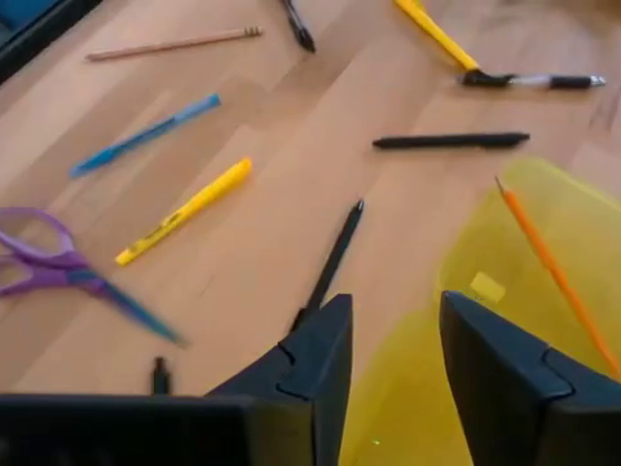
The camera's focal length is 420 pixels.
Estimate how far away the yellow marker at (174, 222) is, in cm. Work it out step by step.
Physical size ≈ 13.8 cm
Edges: (120, 265), (252, 162)
Size in the image = √((252 - 120)² + (265 - 162)²) = 167 px
Depth = focal length × physical size / size in the image = 420 × 13.8 / 167 = 34.7 cm
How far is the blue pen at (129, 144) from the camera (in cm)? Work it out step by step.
Physical size ≈ 15.2 cm
Edges: (72, 174), (219, 98)
Size in the image = √((219 - 72)² + (174 - 98)²) = 165 px
Depth = focal length × physical size / size in the image = 420 × 15.2 / 165 = 38.7 cm
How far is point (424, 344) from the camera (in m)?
0.320
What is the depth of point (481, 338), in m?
0.076
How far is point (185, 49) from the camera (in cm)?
44.3
